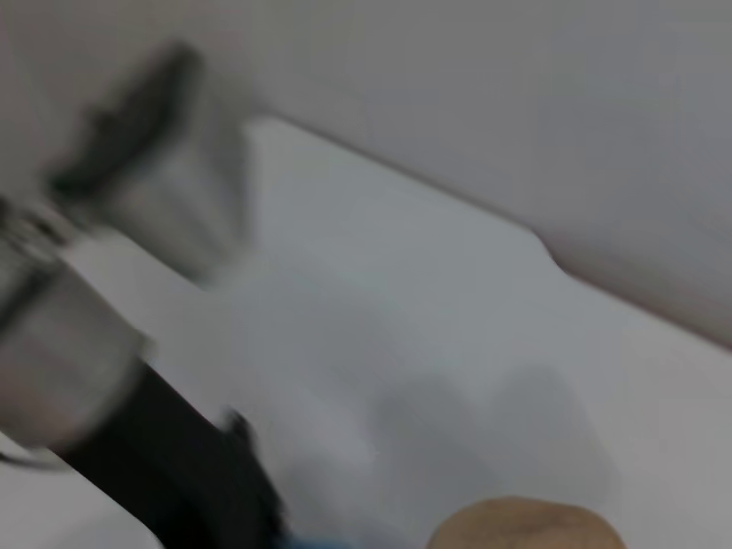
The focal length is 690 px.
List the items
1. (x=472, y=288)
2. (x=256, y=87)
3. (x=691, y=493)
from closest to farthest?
(x=691, y=493) → (x=472, y=288) → (x=256, y=87)

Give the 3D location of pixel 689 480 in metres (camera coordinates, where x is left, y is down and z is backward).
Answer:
(-0.187, 0.121, -0.415)

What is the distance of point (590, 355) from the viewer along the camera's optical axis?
49.5cm

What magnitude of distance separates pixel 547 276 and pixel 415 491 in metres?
0.21

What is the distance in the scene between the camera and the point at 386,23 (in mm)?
552

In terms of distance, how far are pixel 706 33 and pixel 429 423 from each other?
292 mm

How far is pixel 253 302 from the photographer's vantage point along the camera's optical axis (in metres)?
0.62

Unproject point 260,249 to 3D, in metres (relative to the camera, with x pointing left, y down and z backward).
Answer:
(0.111, -0.026, -0.674)

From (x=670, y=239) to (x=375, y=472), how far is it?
10.09 inches

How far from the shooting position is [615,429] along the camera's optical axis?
0.45 meters

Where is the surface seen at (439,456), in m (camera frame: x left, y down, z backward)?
(-0.044, 0.121, -0.466)

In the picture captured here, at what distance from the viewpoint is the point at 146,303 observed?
659 mm

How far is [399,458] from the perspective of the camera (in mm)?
472

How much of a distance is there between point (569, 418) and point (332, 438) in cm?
16.5

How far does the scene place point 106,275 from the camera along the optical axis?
0.71 metres

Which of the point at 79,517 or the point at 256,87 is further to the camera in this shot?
the point at 256,87

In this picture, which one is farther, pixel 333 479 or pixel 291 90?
pixel 291 90

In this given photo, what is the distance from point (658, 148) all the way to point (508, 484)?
0.750ft

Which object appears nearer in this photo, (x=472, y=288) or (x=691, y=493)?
(x=691, y=493)

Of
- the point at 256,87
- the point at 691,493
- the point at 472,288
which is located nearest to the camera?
the point at 691,493

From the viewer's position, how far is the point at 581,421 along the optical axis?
45.9cm

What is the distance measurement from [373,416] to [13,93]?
92.8cm

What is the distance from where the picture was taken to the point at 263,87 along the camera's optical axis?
0.80 m
